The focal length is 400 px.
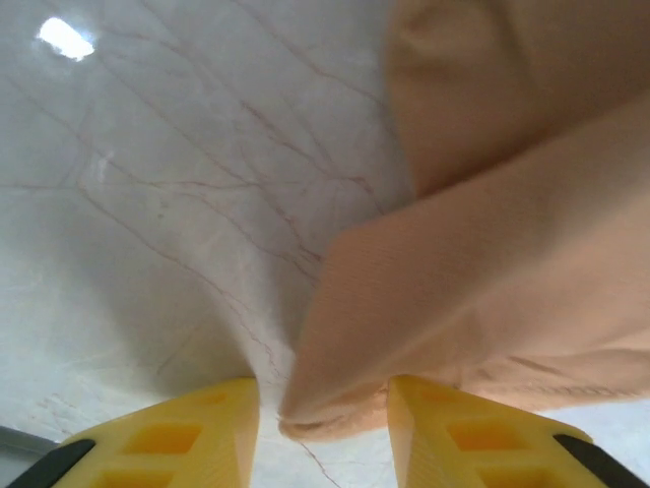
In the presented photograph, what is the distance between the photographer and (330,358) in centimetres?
8.0

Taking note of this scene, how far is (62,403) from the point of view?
87 mm

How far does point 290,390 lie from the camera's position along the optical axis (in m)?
0.089

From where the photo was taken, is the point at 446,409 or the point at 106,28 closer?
the point at 106,28

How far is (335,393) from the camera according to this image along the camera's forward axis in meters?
0.085

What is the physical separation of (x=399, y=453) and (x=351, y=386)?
0.059 ft

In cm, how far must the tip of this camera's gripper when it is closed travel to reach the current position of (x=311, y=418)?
0.6

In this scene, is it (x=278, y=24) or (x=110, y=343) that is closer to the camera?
(x=278, y=24)

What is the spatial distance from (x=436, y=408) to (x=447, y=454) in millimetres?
14

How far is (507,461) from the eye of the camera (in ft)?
0.191

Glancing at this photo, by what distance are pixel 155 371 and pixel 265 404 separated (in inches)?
1.05

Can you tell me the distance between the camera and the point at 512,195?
2.36 inches

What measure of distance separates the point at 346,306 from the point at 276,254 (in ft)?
0.054

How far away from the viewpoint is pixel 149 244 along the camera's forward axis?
0.209 feet

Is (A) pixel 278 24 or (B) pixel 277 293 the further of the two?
(B) pixel 277 293

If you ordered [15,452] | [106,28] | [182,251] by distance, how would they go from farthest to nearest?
[15,452]
[182,251]
[106,28]

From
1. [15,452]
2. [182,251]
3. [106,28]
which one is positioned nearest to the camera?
[106,28]

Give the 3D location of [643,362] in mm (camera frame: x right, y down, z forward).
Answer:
(80, 29, 97)

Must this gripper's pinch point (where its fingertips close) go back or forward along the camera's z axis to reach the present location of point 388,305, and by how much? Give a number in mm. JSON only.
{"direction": "back", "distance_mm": 21}

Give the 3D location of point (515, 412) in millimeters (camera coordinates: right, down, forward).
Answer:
(35, 30, 70)

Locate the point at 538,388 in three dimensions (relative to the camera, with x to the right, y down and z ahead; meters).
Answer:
(0.054, 0.035, 0.098)

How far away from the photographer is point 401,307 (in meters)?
0.071

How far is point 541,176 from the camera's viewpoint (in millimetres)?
59

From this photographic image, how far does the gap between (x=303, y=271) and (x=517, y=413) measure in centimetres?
4.6

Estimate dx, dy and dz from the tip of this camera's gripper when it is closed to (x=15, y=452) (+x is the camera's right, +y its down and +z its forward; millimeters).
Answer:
(-76, 16, 6)

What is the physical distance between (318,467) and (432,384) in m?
0.057

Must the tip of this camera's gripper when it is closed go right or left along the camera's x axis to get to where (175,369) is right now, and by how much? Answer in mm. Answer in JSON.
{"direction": "left", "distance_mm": 31}
